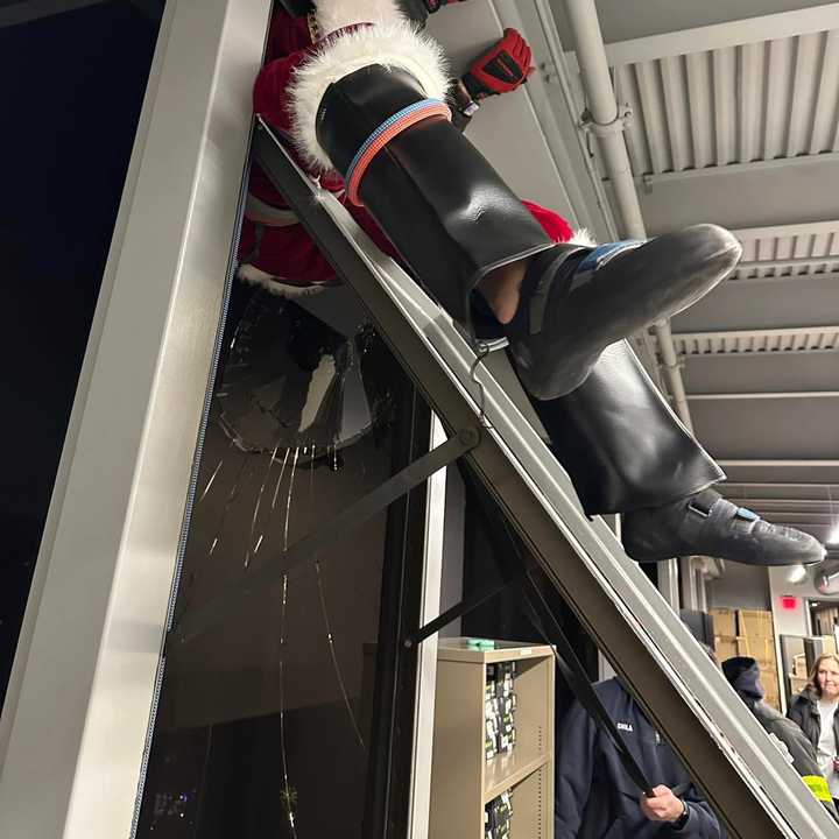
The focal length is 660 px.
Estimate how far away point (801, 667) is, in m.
7.840
